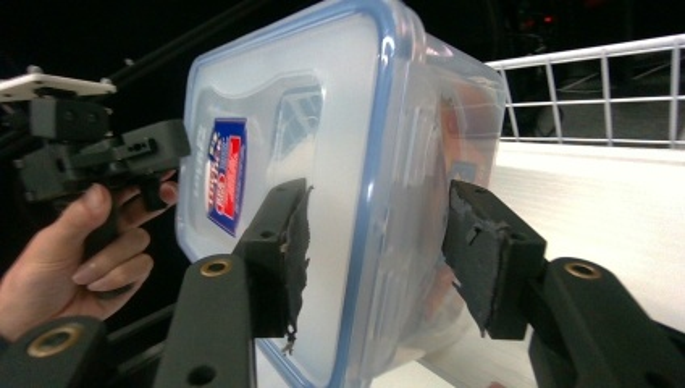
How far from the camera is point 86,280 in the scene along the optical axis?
241 millimetres

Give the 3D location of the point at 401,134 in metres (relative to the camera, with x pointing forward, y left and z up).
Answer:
(0.089, -0.015, 0.015)

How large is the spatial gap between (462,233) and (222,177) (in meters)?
0.160

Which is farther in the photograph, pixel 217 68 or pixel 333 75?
pixel 217 68

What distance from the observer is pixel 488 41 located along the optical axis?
1087mm

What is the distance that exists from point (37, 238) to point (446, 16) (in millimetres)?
1190

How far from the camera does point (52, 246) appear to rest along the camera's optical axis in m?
0.225

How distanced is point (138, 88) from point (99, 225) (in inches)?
35.57

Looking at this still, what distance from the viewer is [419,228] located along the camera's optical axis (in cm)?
10.4

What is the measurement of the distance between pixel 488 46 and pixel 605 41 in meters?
0.608

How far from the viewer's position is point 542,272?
74mm

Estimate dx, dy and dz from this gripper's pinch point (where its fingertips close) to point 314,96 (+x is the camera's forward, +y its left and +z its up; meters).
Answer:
(0.012, 0.019, 0.041)

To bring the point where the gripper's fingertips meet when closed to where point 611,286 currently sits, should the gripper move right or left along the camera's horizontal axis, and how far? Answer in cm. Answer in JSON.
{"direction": "right", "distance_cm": 4.1}

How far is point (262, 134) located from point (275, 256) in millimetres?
114

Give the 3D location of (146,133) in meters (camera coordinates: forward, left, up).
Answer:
(0.212, 0.119, 0.037)

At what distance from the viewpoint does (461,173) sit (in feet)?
0.439

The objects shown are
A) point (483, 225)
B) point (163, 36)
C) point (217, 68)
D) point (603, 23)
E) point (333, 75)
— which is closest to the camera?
point (483, 225)

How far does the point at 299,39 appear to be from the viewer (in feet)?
0.448

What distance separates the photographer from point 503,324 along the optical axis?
7.8 centimetres

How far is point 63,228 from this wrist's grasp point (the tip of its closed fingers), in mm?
219

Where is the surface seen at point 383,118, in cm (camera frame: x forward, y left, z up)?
(8.7, -1.0, 1.8)

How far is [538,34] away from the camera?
1.540 meters

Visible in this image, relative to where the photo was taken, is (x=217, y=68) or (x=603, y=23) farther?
(x=603, y=23)

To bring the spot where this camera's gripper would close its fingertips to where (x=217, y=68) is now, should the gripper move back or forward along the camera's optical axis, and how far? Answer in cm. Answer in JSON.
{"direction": "forward", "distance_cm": 10.4}

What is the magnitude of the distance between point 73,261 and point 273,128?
0.182 meters

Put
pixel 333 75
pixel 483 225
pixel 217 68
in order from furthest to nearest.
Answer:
pixel 217 68, pixel 333 75, pixel 483 225

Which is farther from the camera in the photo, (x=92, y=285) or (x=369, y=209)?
(x=92, y=285)
